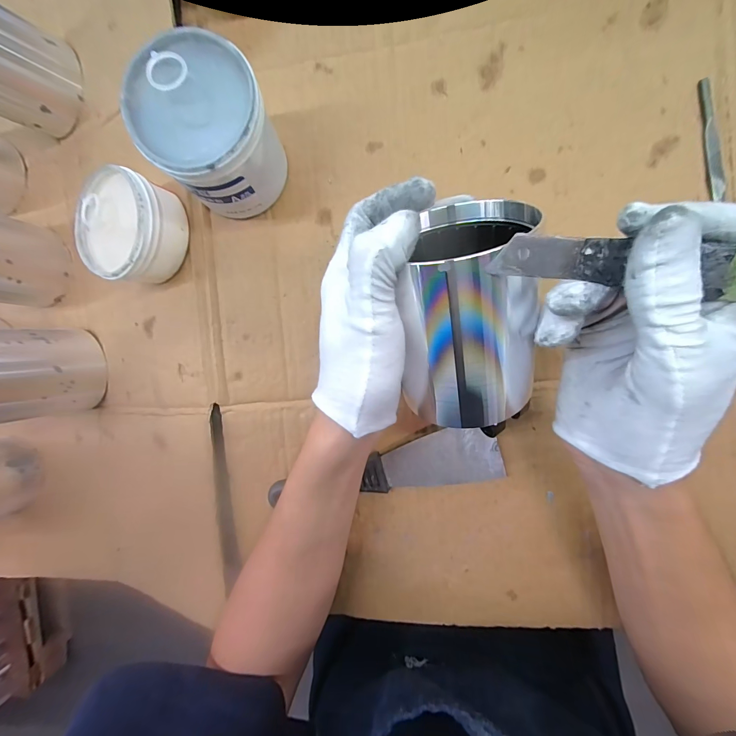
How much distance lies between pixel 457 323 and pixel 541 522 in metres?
0.190

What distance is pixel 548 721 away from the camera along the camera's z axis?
24.7 centimetres

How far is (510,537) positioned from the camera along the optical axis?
27.7 centimetres

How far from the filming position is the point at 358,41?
0.913 feet

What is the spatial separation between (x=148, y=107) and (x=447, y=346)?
23.9cm

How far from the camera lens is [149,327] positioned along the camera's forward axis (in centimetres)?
32.3

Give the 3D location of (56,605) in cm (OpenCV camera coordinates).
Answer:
(-118.1, 90.1, 130.1)

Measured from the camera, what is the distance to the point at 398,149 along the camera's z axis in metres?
0.277

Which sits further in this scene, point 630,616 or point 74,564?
point 74,564

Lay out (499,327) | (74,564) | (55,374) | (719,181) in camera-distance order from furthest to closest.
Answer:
(74,564)
(55,374)
(719,181)
(499,327)

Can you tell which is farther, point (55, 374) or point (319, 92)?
point (55, 374)

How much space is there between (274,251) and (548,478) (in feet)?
0.945

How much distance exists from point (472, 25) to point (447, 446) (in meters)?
0.329

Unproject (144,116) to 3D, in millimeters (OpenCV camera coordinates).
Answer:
(-141, -159, 216)

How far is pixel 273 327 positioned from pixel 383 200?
14.1 cm

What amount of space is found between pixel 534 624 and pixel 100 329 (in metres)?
0.511

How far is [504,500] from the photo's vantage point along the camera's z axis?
276 mm

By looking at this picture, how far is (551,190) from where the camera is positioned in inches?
10.30

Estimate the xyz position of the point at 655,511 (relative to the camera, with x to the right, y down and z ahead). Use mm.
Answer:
(154, 77, 184)

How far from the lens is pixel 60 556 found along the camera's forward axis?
41.3 cm

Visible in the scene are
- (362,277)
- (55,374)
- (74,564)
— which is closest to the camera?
(362,277)

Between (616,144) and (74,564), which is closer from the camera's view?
(616,144)

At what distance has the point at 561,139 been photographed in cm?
25.9
